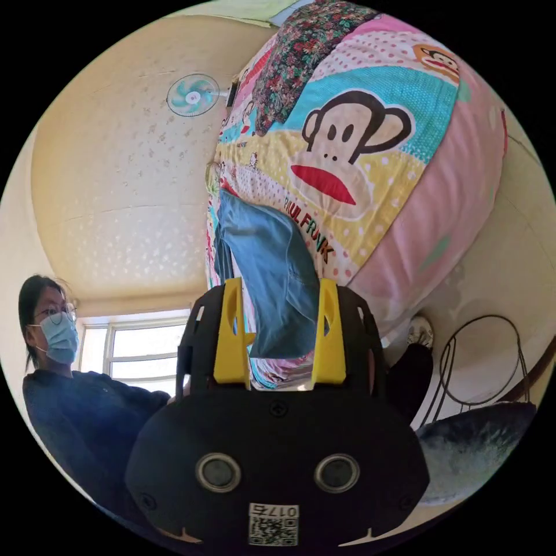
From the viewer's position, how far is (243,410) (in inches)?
1.72

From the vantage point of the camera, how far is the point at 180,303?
191.5cm

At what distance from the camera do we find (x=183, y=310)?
1.89 m

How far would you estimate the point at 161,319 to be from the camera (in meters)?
1.79

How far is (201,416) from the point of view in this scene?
0.133 feet

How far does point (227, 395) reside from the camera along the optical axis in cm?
4.8

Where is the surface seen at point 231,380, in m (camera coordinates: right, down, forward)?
(-0.020, 0.040, 0.059)

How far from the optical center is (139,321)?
1.66 metres

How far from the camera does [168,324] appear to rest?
1.81m

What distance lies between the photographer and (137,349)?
4.840 ft

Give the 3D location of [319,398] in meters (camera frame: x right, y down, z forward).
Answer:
(0.014, 0.040, 0.047)

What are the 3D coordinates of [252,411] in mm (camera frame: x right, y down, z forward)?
(-8, 42, 44)
